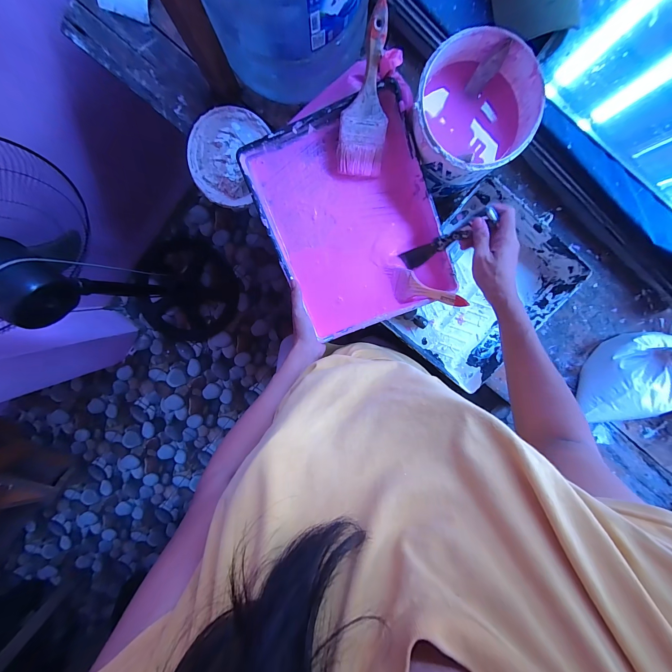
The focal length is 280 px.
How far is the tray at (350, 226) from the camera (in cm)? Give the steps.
Opposite edges: (313, 112), (396, 316)
True size across the line of sight ≈ 38.6 cm
Size in pixels = sqrt((396 - 313)^2 + (316 - 112)^2) = 220 px
Distance = focal length * true size / size in pixels = 280 * 38.6 / 220 = 49.1 cm
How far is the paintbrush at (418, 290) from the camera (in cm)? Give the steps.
Opposite edges: (394, 295), (466, 300)
True size across the line of sight ≈ 13.0 cm
Size in pixels = sqrt((466 - 394)^2 + (300 - 295)^2) = 72 px
Distance = focal length * true size / size in pixels = 280 * 13.0 / 72 = 50.6 cm
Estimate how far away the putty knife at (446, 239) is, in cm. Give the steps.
Opposite edges: (403, 263), (497, 211)
True size across the line of sight ≈ 17.4 cm
Size in pixels = sqrt((497 - 403)^2 + (263 - 211)^2) = 107 px
Distance = focal length * true size / size in pixels = 280 * 17.4 / 107 = 45.5 cm
